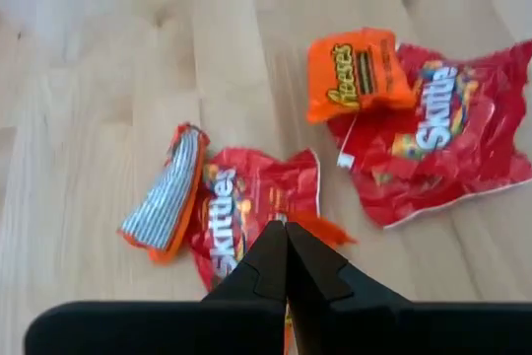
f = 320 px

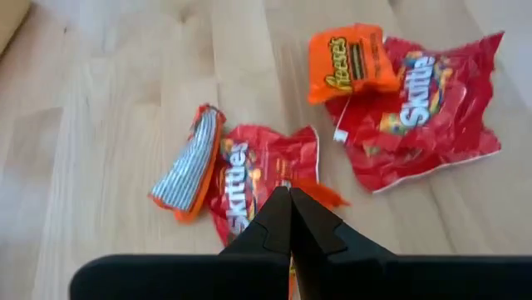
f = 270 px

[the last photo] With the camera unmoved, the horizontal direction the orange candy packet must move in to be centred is left.
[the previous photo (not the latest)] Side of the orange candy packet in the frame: right.
